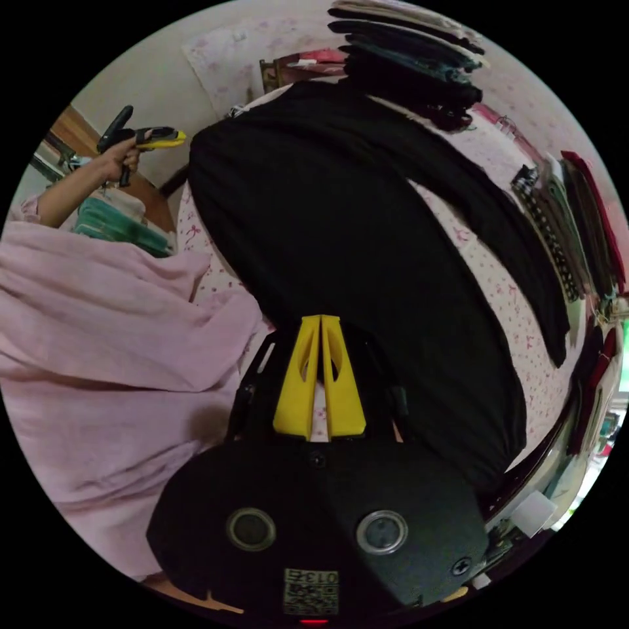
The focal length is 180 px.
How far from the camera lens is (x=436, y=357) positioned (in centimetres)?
21.4

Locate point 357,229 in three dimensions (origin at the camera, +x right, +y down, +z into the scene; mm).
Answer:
(59, -125, 237)

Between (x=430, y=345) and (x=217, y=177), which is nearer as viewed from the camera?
(x=430, y=345)

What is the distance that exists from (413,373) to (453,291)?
132 millimetres

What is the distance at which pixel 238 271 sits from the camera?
0.809 feet

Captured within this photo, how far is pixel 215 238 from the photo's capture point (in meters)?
0.254

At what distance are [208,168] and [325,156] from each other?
240mm

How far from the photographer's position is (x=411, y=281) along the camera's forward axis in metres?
0.226

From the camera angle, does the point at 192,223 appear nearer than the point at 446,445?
No

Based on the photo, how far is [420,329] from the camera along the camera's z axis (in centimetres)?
22.0

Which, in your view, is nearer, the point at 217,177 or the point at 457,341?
the point at 457,341

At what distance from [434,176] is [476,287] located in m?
0.216

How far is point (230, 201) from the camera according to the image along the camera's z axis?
25.4cm

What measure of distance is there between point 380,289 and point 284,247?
0.466ft

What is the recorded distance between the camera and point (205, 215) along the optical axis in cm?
26.1

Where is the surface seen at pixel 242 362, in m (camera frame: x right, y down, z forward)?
(-0.099, 0.058, 0.234)

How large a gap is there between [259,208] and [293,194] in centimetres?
5.6

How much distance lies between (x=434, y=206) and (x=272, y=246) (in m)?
0.279

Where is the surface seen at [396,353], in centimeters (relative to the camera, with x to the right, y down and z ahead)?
(10.3, 4.4, 21.9)

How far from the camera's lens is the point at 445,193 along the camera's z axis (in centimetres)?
23.5

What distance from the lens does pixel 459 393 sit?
0.676ft
